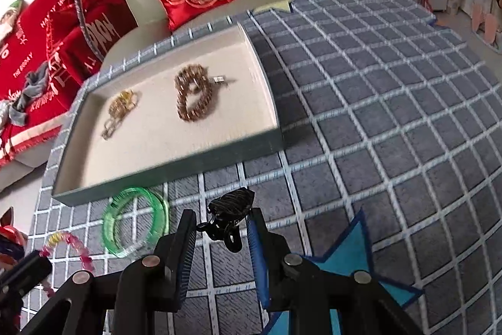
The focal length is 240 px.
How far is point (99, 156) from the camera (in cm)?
29.5
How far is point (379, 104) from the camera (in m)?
0.19
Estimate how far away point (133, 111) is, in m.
0.32
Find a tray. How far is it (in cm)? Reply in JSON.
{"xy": [155, 147], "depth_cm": 26.1}
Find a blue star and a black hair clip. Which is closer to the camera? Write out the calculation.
Blue star: at (350, 254), depth ~ 13.9 cm
Black hair clip: at (229, 209), depth ~ 11.4 cm
Comparison: 11.4 < 13.9
Answer: black hair clip
